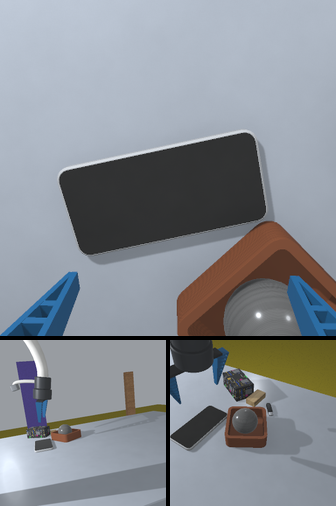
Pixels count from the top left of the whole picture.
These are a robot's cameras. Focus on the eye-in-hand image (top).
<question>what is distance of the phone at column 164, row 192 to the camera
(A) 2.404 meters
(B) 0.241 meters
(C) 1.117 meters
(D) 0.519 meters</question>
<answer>B</answer>
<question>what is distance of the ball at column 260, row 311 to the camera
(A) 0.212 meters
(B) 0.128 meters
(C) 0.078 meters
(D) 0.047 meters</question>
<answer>A</answer>
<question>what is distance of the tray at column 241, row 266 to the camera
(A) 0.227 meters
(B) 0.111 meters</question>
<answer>A</answer>
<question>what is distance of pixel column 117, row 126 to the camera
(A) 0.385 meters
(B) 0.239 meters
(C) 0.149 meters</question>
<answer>B</answer>
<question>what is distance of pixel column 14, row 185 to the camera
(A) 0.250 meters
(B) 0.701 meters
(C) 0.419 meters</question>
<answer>A</answer>
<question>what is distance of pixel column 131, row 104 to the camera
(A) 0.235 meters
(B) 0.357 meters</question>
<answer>A</answer>
